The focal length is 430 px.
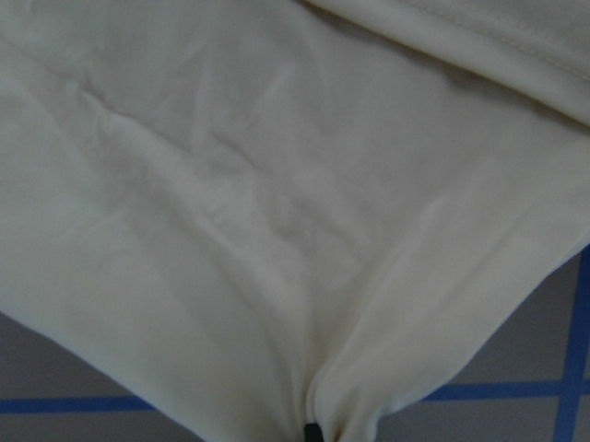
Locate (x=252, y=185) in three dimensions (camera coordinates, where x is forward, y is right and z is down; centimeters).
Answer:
(18.9, -2.0, -1.5)

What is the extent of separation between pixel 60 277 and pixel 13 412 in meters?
0.104

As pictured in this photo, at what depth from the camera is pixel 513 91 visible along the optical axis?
17.0 centimetres

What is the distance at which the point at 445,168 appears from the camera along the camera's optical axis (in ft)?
0.593

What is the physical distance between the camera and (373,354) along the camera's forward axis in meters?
0.160

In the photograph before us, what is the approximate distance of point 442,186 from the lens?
0.180 m

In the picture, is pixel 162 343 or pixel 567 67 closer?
pixel 567 67

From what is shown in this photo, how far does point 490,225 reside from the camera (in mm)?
178

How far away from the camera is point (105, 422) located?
0.236 m

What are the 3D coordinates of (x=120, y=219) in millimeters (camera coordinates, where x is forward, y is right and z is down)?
(197, -81, 0)

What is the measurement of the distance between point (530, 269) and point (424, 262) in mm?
43

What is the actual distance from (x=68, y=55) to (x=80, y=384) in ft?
0.546

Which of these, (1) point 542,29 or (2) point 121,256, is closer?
(1) point 542,29

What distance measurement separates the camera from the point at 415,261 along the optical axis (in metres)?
0.176

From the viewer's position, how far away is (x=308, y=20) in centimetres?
16.7

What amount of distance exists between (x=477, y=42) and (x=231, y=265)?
135 mm

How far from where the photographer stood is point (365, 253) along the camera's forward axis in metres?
0.182

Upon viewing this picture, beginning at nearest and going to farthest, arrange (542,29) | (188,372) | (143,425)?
(542,29), (188,372), (143,425)

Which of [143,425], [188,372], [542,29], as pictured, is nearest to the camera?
[542,29]

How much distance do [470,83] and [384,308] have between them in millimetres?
97

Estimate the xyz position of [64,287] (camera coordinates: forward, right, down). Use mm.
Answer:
(198, -107, 32)

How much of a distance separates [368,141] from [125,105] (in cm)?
10.4

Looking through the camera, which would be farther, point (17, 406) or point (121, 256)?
point (17, 406)
